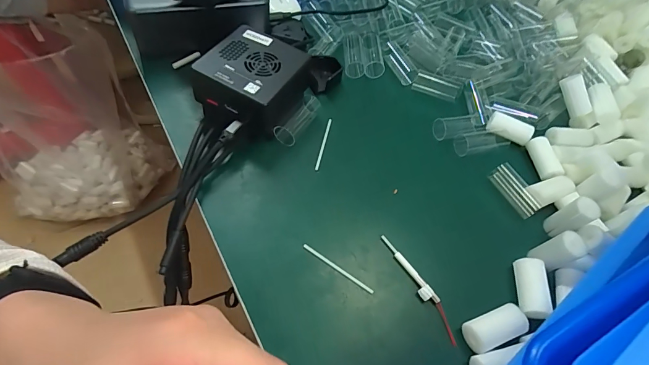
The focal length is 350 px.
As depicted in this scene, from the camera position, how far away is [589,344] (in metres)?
0.186

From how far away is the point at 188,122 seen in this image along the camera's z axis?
30.8cm

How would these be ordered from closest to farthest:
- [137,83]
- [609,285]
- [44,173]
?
1. [609,285]
2. [44,173]
3. [137,83]

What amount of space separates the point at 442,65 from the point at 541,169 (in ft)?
0.495

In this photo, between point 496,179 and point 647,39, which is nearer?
point 496,179

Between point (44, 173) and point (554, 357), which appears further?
point (44, 173)

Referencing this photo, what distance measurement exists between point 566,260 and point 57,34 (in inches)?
39.65

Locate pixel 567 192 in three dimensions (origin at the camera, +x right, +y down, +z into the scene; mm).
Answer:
(217, 9, 311)

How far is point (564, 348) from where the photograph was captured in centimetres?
18.7

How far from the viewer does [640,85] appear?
0.379m

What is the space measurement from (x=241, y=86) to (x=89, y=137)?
2.927ft

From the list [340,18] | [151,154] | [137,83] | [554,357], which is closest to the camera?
[554,357]

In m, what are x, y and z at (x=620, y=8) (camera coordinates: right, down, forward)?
(0.364, -0.214, 0.430)

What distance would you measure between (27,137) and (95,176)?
160mm

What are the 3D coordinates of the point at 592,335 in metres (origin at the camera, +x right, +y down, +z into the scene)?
(0.145, 0.083, 0.189)

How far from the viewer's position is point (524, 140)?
34.5 centimetres

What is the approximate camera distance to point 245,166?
0.971 feet

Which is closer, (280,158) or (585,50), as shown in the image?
(280,158)

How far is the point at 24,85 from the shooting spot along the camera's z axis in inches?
31.25

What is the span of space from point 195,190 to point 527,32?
1.360ft

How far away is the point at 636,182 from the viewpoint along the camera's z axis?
33.2 centimetres

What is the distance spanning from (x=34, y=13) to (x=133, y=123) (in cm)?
34.4

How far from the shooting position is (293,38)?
0.359 metres
